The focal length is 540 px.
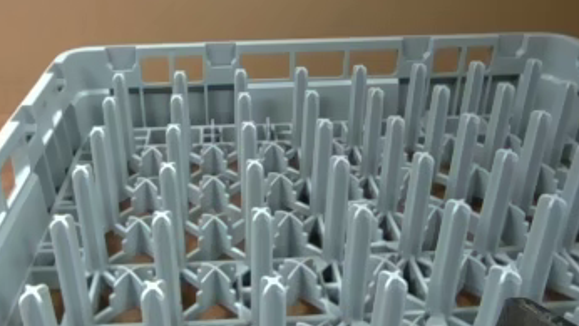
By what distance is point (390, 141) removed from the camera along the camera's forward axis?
0.387 meters

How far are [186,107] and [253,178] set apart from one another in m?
0.124

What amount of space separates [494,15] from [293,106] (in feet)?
0.968

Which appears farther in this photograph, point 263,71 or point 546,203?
point 263,71

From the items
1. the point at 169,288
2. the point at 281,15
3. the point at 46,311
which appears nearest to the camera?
the point at 46,311

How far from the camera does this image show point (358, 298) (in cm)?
31.9

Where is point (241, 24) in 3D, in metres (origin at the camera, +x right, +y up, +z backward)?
(-0.053, 0.154, -0.590)

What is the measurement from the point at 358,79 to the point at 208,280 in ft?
0.791

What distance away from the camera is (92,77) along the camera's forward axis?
494 mm

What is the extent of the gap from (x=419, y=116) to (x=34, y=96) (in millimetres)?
343

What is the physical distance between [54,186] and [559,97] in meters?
0.459

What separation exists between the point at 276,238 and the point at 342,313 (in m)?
0.078

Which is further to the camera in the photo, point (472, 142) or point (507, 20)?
point (507, 20)

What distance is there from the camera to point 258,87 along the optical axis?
521mm

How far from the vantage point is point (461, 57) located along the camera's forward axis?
1.761 feet

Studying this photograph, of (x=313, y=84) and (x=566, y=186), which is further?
(x=313, y=84)

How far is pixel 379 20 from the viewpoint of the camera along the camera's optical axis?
24.17 inches

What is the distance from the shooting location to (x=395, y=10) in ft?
2.003

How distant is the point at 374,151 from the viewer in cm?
48.2

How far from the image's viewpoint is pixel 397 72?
531mm

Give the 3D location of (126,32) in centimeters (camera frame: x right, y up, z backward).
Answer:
(-18.0, 14.3, -57.5)

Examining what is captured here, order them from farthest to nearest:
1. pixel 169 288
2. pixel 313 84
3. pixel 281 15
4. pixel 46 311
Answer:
1. pixel 281 15
2. pixel 313 84
3. pixel 169 288
4. pixel 46 311

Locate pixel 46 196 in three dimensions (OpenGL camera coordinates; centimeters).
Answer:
(-18.5, -2.6, -39.9)
